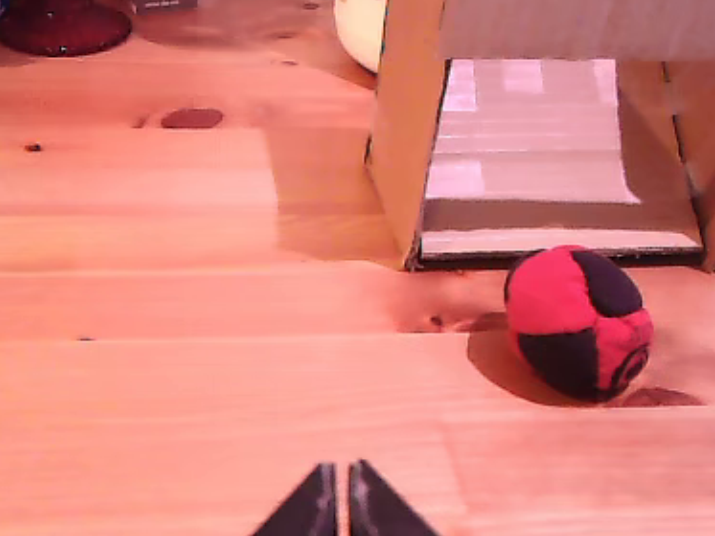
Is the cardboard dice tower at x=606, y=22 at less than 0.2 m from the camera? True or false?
False
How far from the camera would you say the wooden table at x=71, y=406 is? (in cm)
~31.2 cm
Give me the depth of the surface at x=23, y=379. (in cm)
~32.1 cm
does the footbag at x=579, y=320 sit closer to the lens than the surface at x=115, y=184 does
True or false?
True
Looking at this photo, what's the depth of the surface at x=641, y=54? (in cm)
~35.1 cm
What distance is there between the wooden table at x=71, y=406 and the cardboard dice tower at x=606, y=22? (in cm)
~24.8 cm
